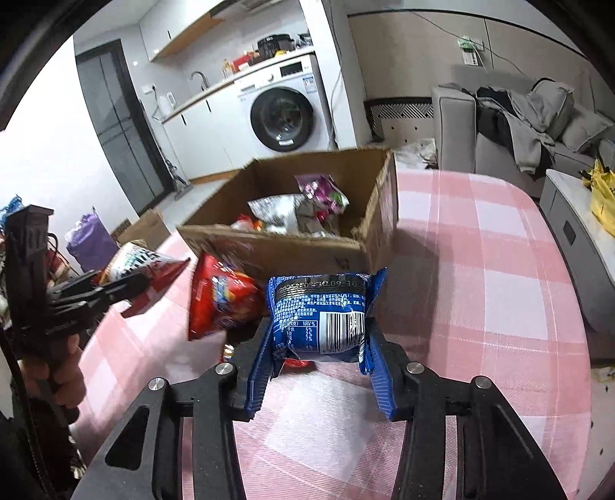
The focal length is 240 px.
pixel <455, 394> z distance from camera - 63 mm
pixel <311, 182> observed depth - 316 mm
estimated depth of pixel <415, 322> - 223 mm
